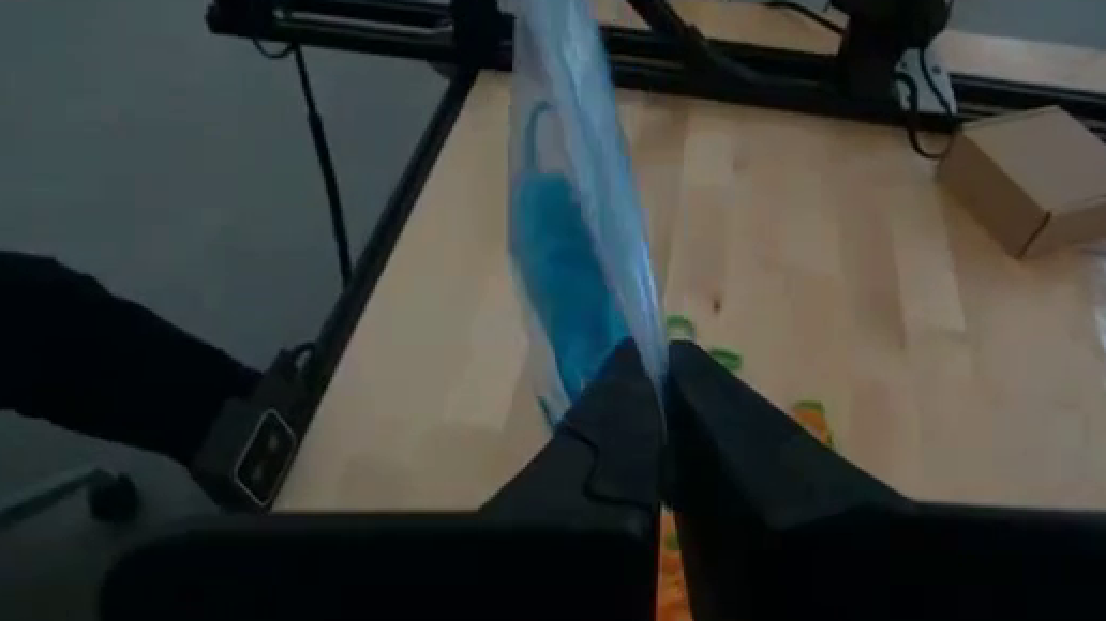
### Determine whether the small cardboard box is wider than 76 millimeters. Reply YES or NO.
YES.

